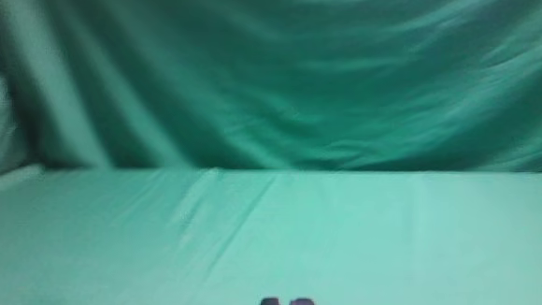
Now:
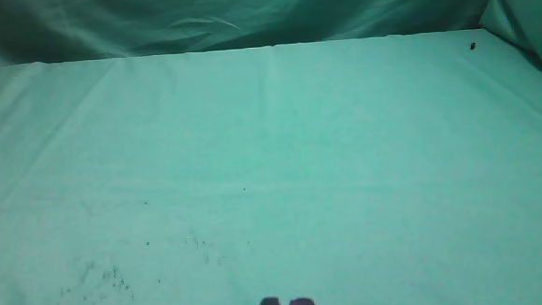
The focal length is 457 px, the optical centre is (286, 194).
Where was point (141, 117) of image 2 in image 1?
[300, 239]
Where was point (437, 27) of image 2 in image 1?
out of view
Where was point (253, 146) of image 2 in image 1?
[405, 289]
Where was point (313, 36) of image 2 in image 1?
[464, 164]
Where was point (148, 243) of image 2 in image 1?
out of view
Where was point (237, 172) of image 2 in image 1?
out of view
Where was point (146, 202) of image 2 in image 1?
out of view
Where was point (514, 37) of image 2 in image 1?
out of view
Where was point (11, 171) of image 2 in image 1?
[194, 281]
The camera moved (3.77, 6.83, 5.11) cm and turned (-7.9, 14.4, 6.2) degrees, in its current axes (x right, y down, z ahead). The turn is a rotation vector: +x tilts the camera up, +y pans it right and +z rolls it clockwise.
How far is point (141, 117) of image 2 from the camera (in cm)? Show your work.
Match in image 1: (300, 239)
Lens distortion: small
With the camera's turn undone = (300, 239) rotated by (7.9, -14.4, -6.2) degrees = (185, 180)
Shift in y = 180 − 117 = 63 px
Pixels from centre = 180 − 194 = -14 px
Depth = (focal length × move down − pixels from centre × move ahead) ÷ shift = (457 × 6.83 − (-14) × 5.11) ÷ 63 = (3121.31 − (-71.54)) ÷ 63 = 3192.85 ÷ 63 = 50.7 cm
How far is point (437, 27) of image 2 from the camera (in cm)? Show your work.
Match in image 1: out of view, so can't triangulate
Estimated depth ≈ 64.4 cm
